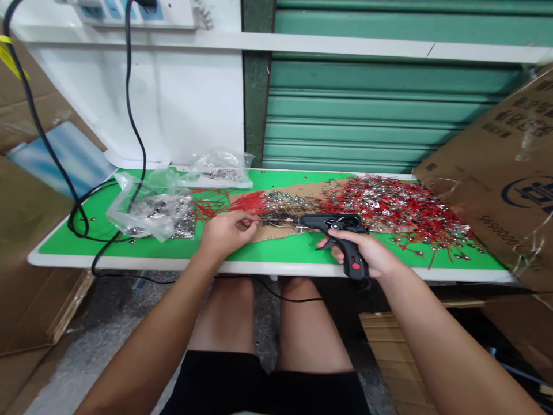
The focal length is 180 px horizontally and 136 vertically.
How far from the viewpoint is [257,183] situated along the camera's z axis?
20.34 inches

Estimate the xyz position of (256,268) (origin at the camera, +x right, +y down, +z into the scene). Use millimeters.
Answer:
(-38, 151, 334)

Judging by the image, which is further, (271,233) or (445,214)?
(445,214)

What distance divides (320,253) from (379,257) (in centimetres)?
10.4

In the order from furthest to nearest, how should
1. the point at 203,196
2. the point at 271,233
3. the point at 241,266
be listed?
the point at 203,196 > the point at 271,233 > the point at 241,266

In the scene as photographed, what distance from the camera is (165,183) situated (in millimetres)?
380

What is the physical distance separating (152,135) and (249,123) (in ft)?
0.923

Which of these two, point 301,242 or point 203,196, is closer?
point 301,242

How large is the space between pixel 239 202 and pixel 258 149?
233 millimetres

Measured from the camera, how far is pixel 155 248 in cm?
34.0

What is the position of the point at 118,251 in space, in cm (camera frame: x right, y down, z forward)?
(-31.5, 11.8, 32.3)

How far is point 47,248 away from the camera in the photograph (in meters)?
0.580

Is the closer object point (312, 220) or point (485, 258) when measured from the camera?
point (312, 220)

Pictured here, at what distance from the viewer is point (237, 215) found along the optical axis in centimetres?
34.7

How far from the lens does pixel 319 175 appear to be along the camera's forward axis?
57.1 cm

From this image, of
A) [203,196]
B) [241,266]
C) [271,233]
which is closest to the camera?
[241,266]

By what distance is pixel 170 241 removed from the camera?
0.357 m

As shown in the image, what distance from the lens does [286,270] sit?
0.339 metres

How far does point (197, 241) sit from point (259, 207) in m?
0.173

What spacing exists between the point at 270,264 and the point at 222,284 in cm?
18.7

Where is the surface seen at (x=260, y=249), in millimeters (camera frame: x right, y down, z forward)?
(-34, 112, 361)

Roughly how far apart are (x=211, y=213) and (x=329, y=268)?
11.62 inches

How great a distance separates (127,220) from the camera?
256mm
